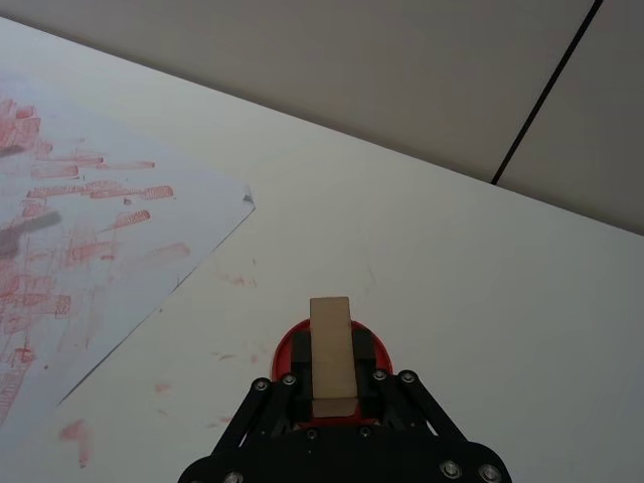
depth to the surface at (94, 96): 34.3 centimetres
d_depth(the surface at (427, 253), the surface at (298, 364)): 13.6 centimetres
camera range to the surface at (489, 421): 22.0 centimetres
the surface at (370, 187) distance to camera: 32.6 centimetres
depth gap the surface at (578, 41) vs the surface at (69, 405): 9.0 centimetres
